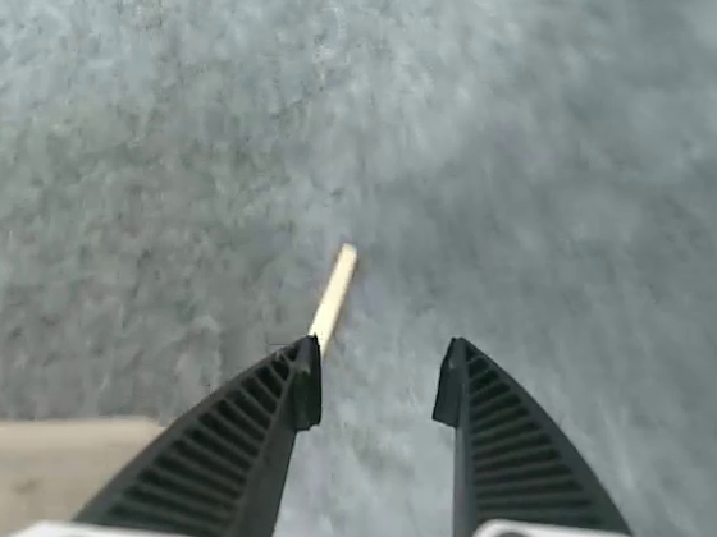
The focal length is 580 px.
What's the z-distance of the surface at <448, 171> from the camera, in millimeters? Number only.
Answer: 172
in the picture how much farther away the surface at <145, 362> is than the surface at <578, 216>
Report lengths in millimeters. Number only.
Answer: 27
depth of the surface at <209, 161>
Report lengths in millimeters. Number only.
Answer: 192
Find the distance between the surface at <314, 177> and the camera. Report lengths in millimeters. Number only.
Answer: 182
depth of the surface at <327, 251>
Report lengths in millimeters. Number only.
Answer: 178
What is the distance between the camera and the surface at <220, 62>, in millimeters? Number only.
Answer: 197
